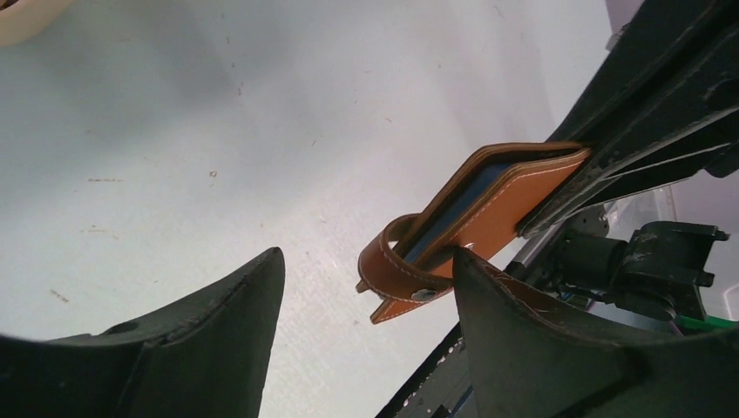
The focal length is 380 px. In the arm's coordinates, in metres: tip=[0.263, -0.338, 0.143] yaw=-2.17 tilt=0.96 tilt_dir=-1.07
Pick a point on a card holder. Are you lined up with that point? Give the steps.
Card holder: pixel (509, 174)
Going straight down, the gripper lands at: (367, 254)
Error right in the image ≈ 0.017 m
Error up in the image ≈ 0.031 m
Image right, in the arm's axes = (cos(yaw), sin(yaw)) = (cos(-2.17), sin(-2.17)) = (-0.564, -0.826)
Image up, in the arm's axes = (-sin(yaw), cos(yaw)) = (0.826, -0.564)
Move = error right × image right + error up × image up = 0.017 × (-0.564, -0.826) + 0.031 × (0.826, -0.564) = (0.016, -0.032) m
Target = tip + move = (0.263, -0.338) + (0.016, -0.032) = (0.279, -0.370) m
Length of the move = √(0.016² + (-0.032)²) = 0.036 m
Lined up (within 0.02 m)? 0.036 ≥ 0.02, so no
